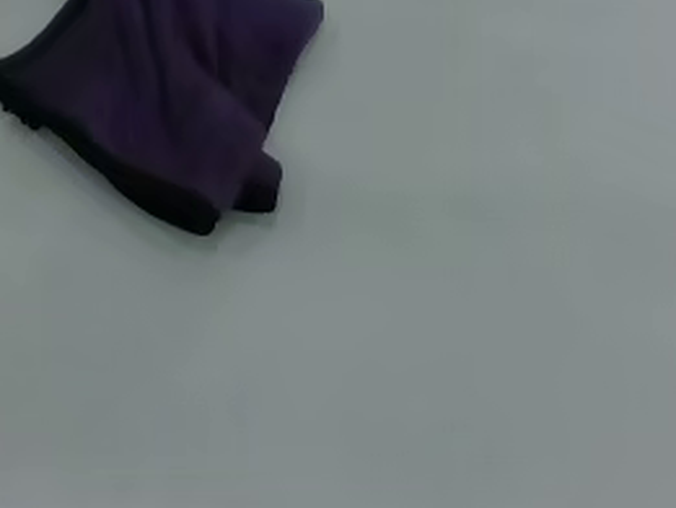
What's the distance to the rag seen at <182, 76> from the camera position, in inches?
About 21.9 inches

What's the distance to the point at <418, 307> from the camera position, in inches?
About 21.0 inches

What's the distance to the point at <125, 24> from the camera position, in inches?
About 22.4 inches

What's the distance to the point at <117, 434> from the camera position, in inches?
About 19.7 inches

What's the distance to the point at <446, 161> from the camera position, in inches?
About 22.2 inches

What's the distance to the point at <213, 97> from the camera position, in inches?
About 21.7 inches

